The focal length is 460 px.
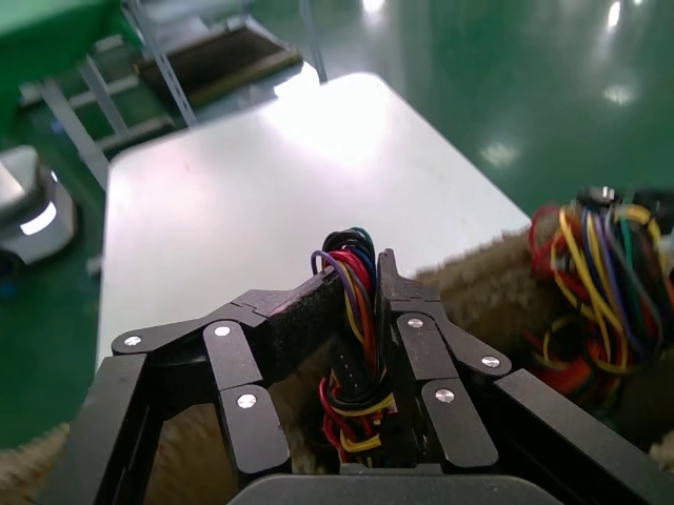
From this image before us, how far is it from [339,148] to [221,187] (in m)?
0.218

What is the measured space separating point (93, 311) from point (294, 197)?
120.9 cm

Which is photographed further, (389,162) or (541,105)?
(541,105)

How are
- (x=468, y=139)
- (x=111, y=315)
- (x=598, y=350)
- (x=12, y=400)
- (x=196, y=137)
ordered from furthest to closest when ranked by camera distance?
(x=468, y=139) → (x=12, y=400) → (x=196, y=137) → (x=111, y=315) → (x=598, y=350)

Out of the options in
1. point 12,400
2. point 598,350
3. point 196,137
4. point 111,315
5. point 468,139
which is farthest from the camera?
point 468,139

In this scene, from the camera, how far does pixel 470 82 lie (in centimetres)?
232.9

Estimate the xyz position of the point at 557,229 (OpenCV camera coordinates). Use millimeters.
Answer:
(99, -10, 206)

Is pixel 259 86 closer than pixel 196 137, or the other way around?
pixel 196 137

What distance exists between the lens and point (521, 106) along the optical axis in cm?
209.0

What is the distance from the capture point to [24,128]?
9.597 feet

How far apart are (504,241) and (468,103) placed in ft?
7.119

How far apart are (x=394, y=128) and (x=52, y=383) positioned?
1327 mm

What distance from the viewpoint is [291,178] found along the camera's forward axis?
77.9 cm

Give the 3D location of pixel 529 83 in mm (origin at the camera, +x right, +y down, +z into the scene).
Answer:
(925, -814, 2214)

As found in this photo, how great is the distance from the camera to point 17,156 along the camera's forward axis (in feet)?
5.972

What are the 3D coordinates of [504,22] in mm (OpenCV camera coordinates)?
(998, -1368, 2734)

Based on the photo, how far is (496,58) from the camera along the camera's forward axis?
2442 mm

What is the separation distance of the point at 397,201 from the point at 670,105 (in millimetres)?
1828

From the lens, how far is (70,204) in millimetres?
1940

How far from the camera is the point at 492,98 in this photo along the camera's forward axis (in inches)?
86.03

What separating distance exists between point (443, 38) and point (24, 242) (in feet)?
7.977

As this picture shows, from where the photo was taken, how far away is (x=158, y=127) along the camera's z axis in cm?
243.5

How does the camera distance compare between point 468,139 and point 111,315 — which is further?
point 468,139
